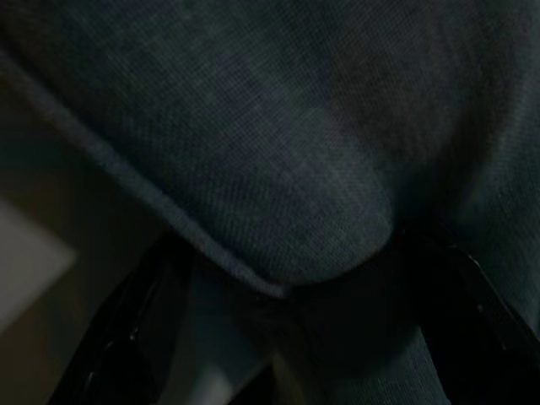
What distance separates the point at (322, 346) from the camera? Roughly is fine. about 10 cm
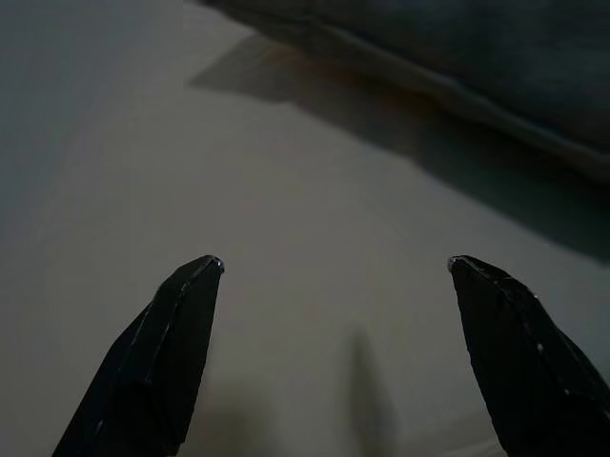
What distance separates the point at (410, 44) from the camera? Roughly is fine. about 19 cm
